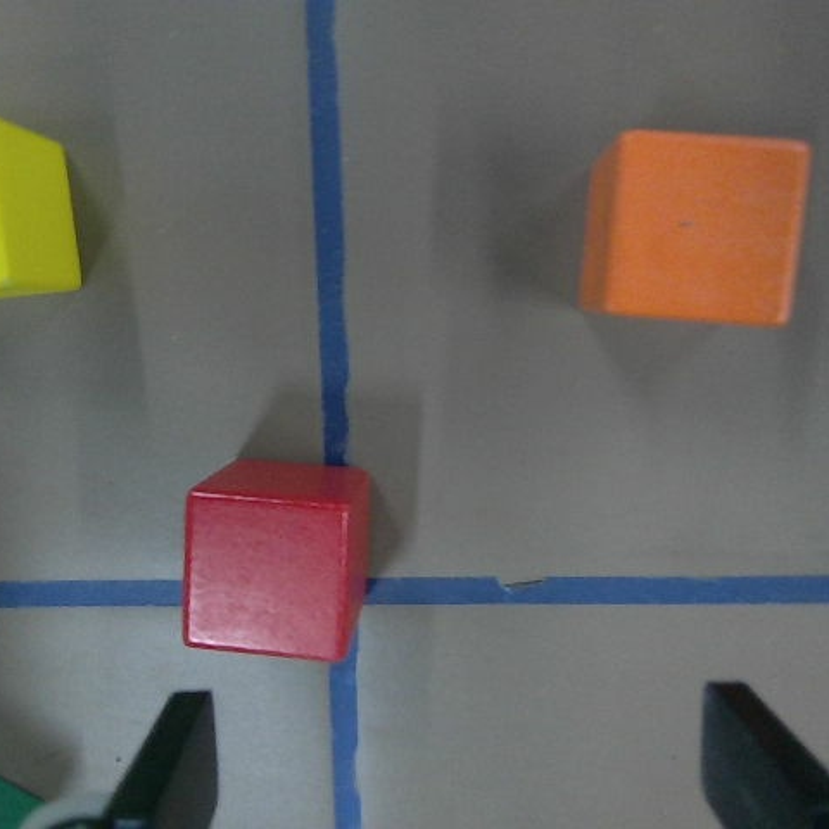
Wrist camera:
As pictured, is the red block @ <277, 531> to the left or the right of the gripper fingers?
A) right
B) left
B) left
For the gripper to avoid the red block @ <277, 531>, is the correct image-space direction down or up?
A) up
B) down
B) down
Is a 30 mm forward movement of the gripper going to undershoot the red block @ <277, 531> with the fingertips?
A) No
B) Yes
B) Yes
